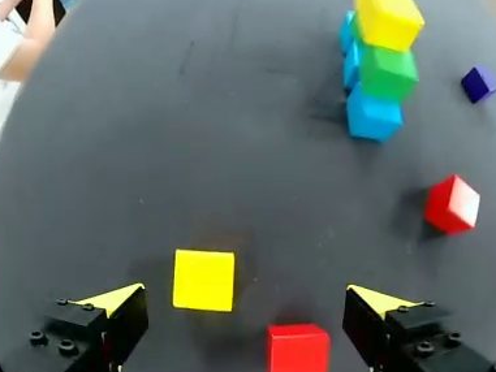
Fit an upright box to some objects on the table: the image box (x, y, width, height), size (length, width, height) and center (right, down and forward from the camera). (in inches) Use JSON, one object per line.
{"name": "red cube", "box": [424, 174, 56, 59], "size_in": [1.4, 1.3, 1.2], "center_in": [5.9, 0.6, 6.4]}

